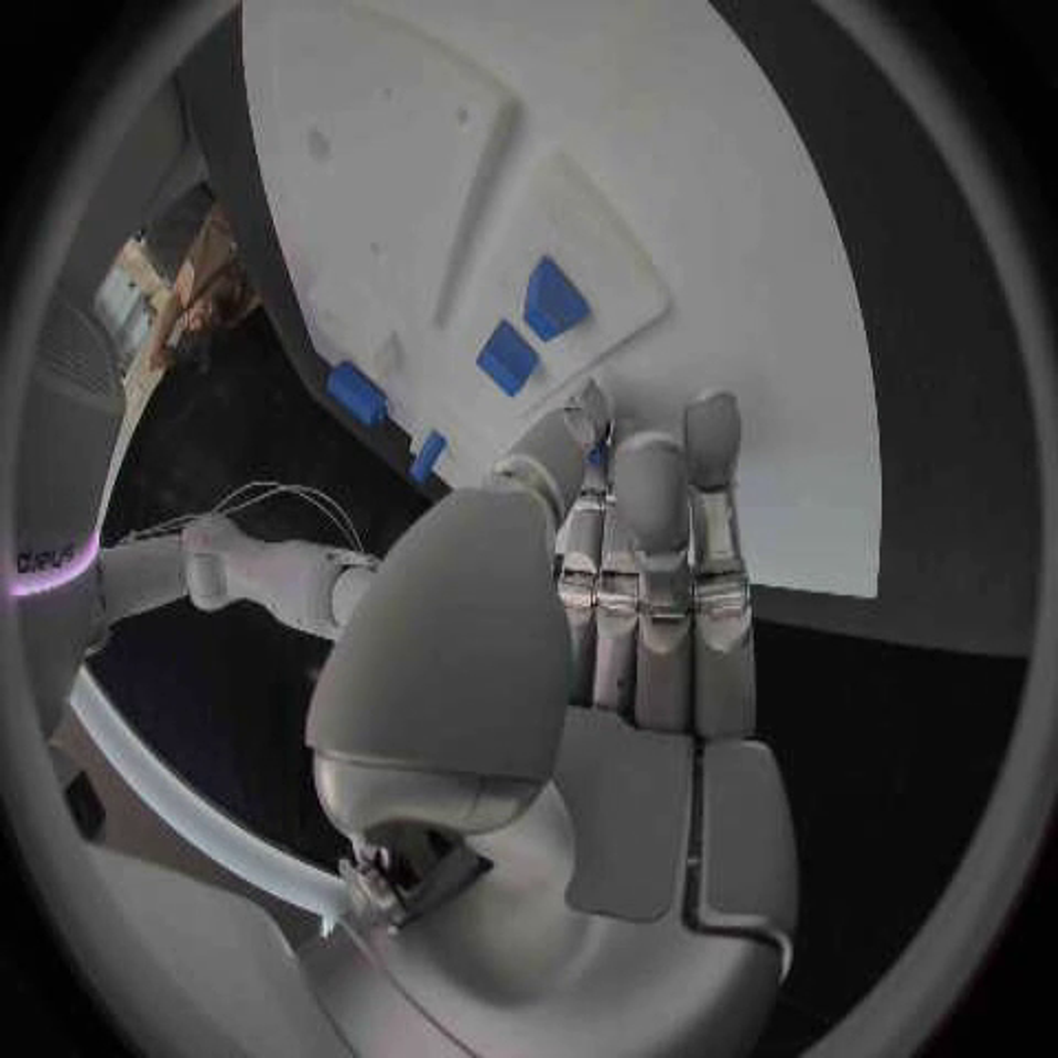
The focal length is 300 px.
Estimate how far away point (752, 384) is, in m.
0.083
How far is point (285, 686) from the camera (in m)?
0.941
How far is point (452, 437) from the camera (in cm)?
24.7
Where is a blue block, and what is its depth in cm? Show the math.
Position in the image: (552, 303)
Edges: (530, 279), (571, 328)
Span in the image = √((571 − 530)² + (328 − 279)²) = 64 px
Actual span ≈ 1.8 cm
Distance from the camera = focal length × actual span ÷ span in the image = 300 × 1.8 ÷ 64 = 8.4 cm
